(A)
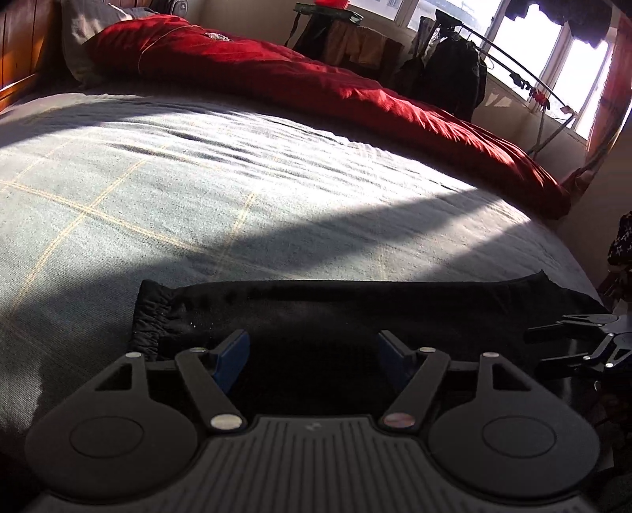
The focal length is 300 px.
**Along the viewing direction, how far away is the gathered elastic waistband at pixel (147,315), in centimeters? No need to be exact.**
15cm

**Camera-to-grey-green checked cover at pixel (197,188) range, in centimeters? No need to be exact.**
31cm

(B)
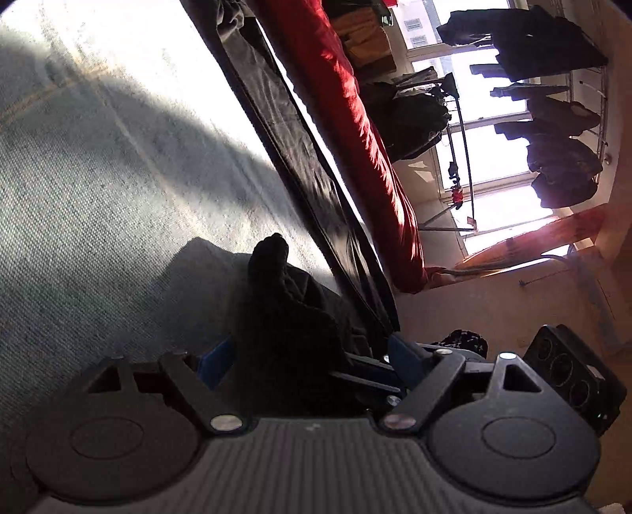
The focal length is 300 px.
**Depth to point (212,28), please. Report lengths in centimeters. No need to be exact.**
22cm

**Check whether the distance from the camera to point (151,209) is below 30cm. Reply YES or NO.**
YES

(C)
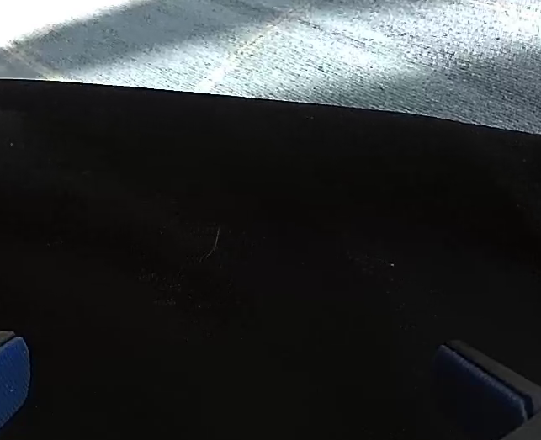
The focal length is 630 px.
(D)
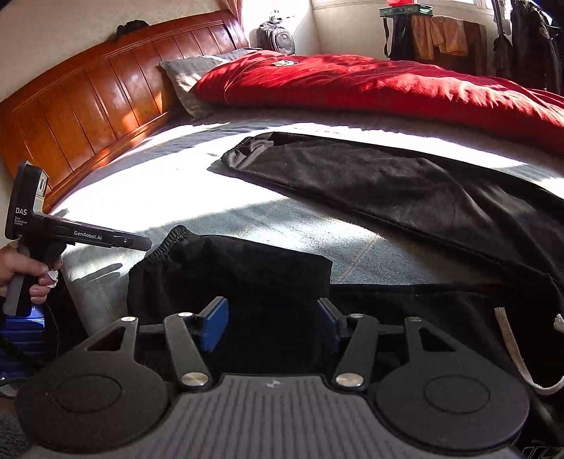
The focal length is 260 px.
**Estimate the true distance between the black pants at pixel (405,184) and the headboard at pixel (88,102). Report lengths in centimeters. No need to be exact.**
121cm

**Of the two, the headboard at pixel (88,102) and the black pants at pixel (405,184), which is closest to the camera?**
the black pants

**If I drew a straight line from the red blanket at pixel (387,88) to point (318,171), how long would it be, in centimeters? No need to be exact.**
36cm

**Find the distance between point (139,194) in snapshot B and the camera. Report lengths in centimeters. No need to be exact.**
13cm

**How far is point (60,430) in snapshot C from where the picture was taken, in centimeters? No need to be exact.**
20cm

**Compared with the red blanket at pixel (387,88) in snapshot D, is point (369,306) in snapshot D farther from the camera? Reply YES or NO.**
NO

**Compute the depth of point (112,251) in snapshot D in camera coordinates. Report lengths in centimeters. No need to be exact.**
41cm

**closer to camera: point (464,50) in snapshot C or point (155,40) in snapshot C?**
point (464,50) in snapshot C

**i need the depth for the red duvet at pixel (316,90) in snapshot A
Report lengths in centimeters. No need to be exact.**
64cm

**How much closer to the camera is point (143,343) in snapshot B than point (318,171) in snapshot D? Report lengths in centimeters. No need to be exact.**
33cm

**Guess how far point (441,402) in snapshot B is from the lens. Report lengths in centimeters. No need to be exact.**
7cm

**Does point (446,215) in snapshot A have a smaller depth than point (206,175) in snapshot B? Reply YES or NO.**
NO

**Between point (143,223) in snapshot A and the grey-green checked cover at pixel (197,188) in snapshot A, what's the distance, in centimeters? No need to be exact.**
8cm

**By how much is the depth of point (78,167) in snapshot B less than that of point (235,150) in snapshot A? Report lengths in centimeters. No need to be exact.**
31cm

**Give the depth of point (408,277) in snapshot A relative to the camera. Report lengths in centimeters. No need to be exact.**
31cm

